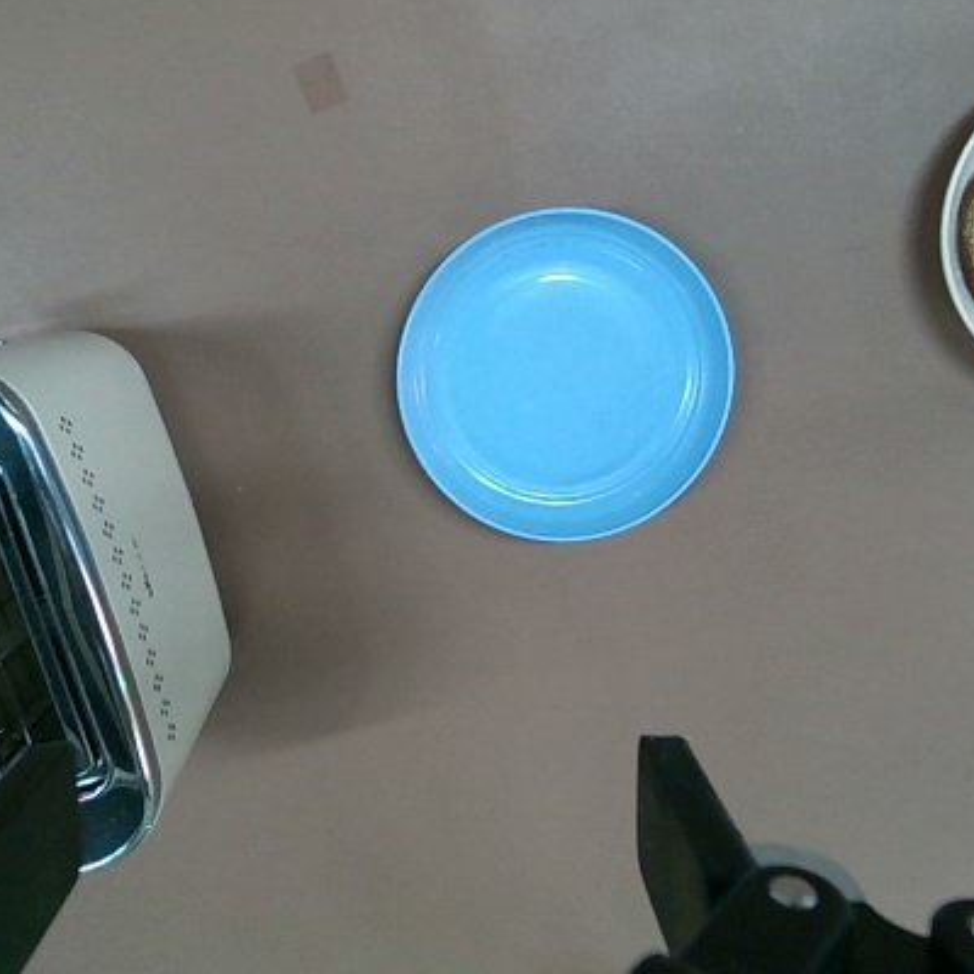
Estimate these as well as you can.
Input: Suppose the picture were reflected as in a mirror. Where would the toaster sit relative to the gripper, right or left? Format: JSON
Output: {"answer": "right"}
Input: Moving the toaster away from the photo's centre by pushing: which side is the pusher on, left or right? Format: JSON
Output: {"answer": "right"}
